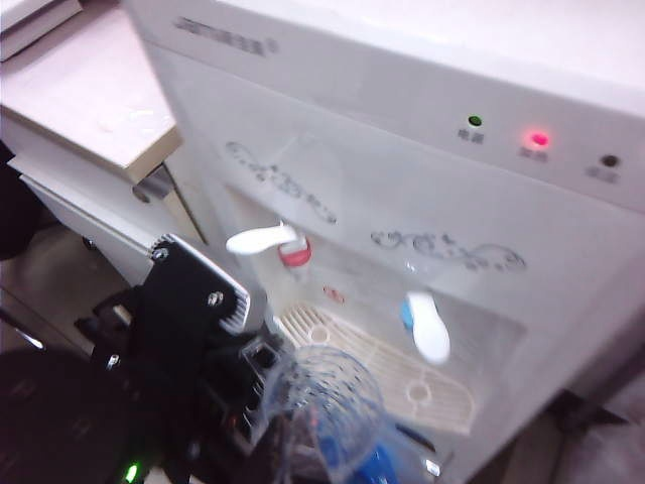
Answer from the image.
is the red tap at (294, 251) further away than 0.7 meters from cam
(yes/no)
No

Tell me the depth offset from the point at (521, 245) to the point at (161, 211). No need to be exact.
My estimate is 0.32 meters.

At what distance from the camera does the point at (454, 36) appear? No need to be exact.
Estimated at 0.17 meters.

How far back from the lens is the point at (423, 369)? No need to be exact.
The camera is 0.48 meters from the point at (423, 369).

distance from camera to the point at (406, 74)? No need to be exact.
That's 0.18 meters.

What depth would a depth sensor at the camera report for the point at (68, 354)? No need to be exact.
Maybe 0.18 meters.

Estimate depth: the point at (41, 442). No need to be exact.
I'd estimate 0.16 meters.

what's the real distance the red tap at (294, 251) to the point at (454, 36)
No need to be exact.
roughly 0.20 meters

